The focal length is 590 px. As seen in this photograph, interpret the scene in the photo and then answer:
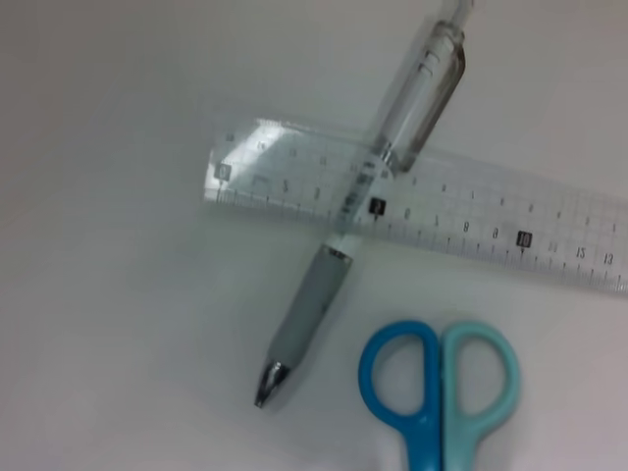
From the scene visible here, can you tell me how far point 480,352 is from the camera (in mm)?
200

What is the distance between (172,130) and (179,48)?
1.10 inches

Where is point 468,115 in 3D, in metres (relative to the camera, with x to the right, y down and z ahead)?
(0.050, -0.041, 0.203)

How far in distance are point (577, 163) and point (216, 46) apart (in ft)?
0.421

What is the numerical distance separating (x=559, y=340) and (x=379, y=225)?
7.3 cm

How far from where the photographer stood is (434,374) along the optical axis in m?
0.193

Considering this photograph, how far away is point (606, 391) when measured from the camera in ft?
0.659

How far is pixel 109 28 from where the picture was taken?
0.200 m

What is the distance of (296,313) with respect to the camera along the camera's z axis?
19.1cm

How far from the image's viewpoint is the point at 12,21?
0.199 m

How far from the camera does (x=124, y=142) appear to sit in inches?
7.79

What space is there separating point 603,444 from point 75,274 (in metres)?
0.184

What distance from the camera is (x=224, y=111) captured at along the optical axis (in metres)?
0.199

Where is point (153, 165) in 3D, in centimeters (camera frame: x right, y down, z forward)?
(-5.5, -2.4, 19.8)

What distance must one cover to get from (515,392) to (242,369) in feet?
0.293

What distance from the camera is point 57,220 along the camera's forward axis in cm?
19.6

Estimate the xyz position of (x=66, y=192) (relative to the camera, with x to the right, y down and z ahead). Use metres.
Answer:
(-0.083, -0.014, 0.197)

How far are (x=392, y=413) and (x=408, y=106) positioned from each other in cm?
10.0
